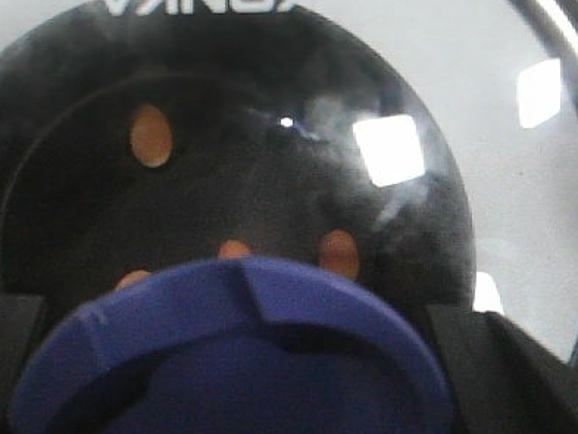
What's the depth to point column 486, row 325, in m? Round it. About 0.11 m.
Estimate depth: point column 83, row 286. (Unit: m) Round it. The camera is 0.28 m from point column 83, row 286.
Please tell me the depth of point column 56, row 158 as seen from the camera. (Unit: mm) That's 270 mm.
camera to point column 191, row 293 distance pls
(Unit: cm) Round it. I'd say 8 cm.
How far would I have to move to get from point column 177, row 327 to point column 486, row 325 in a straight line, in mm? Around 48 mm, point to point.
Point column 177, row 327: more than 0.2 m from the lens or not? No.
